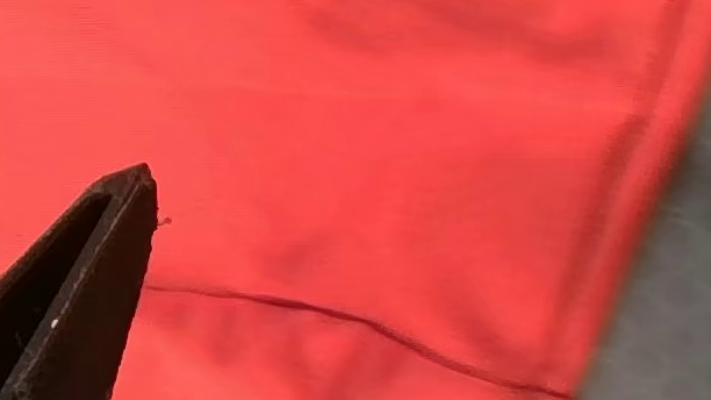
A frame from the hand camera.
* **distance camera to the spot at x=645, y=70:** 11.0 cm
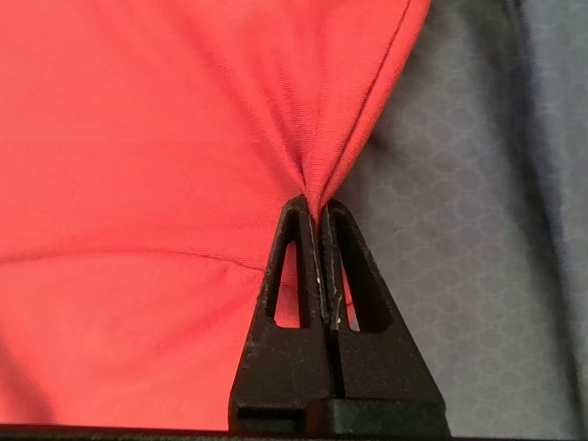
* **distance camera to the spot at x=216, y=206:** 11.9 cm
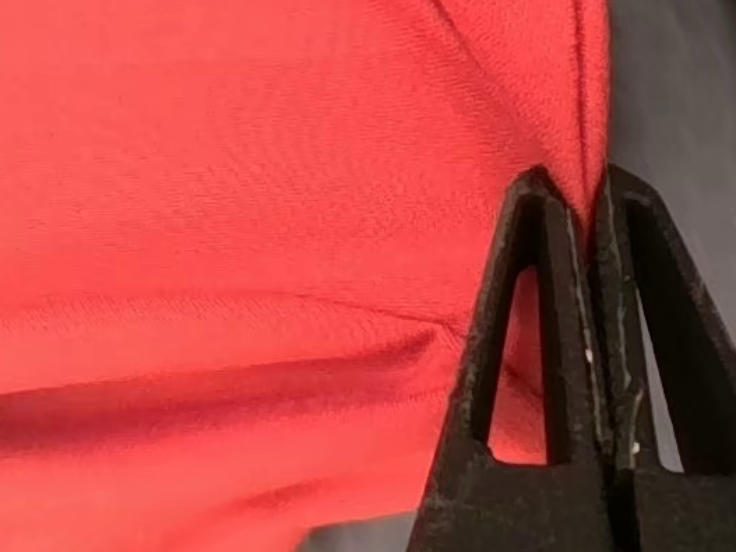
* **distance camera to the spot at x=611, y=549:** 7.5 cm
